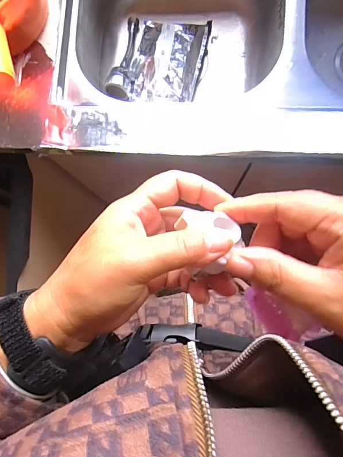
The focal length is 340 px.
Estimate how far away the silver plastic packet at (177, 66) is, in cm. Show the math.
Edges: (171, 23), (171, 101)
Real size ≈ 15.2 cm
Size in the image = 101 - 23 = 78 px
Depth = focal length * real size / size in the image = 340 * 15.2 / 78 = 66.3 cm
